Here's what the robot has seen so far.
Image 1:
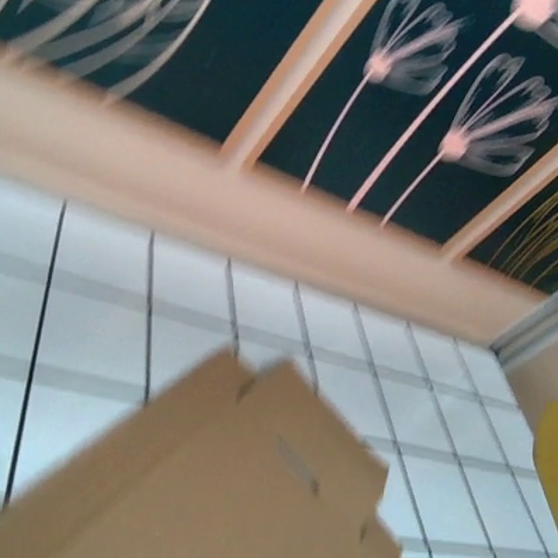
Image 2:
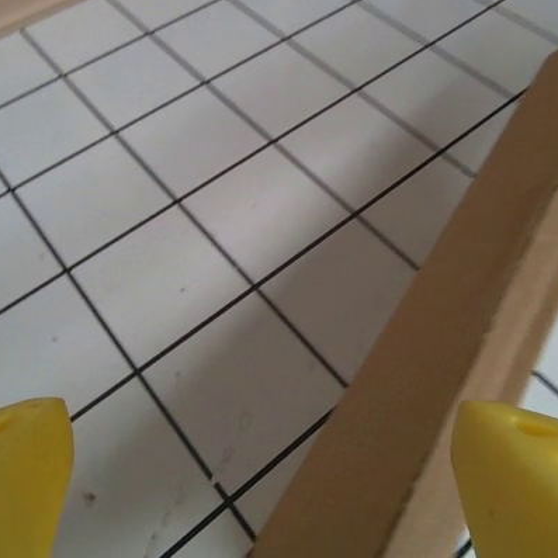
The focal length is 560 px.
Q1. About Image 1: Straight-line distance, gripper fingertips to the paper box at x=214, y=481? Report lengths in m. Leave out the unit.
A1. 0.409

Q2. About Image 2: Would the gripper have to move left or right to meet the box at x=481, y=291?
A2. right

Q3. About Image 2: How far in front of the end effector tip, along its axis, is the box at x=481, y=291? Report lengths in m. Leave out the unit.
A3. 0.117

